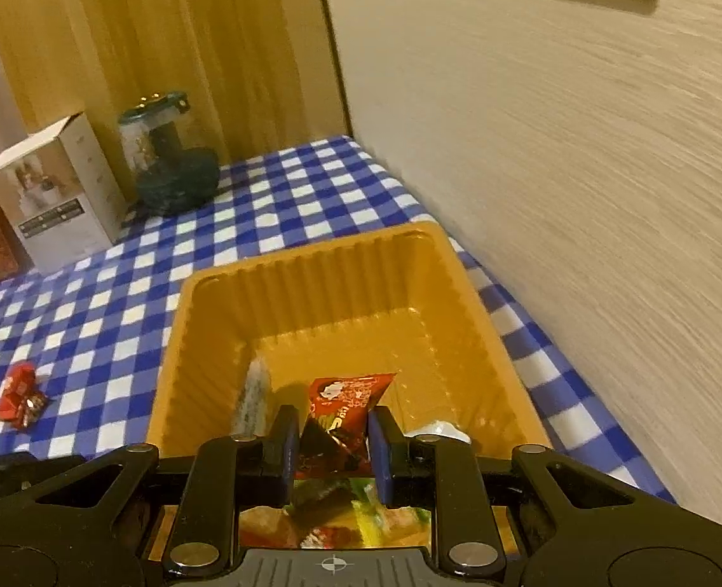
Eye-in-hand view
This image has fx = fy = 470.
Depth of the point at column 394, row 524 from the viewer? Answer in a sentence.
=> Measured from the camera, the point at column 394, row 524 is 9.4 inches away.
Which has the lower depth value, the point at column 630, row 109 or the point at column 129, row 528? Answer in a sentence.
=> Between the point at column 630, row 109 and the point at column 129, row 528, the lens is nearest to the point at column 129, row 528.
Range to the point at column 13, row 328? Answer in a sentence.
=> The point at column 13, row 328 has a depth from the camera of 19.5 inches.
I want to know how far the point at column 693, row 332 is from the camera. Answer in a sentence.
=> Looking through the camera, the point at column 693, row 332 is about 7.7 inches away.
